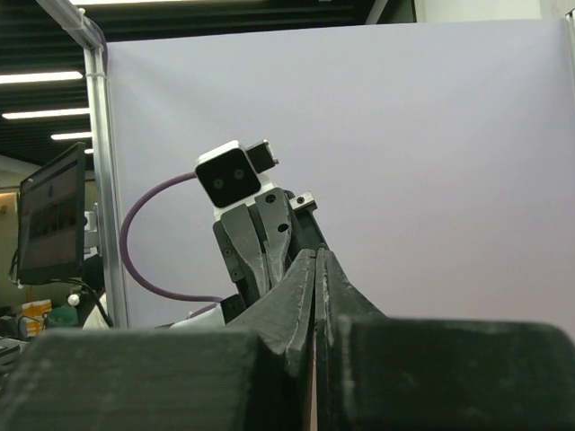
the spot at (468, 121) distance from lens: 80 cm
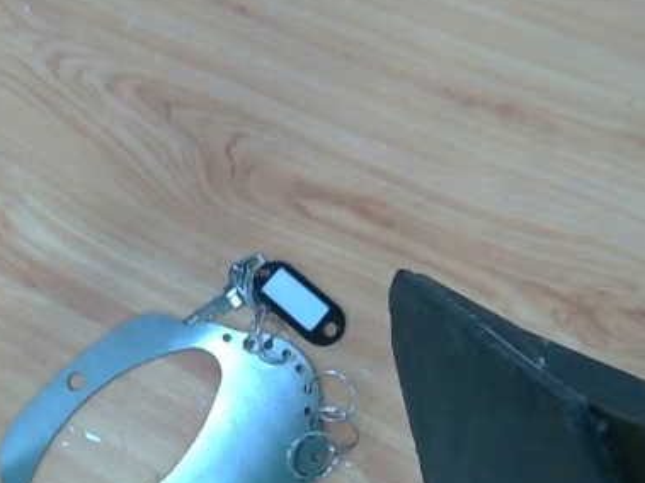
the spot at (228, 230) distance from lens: 36 cm
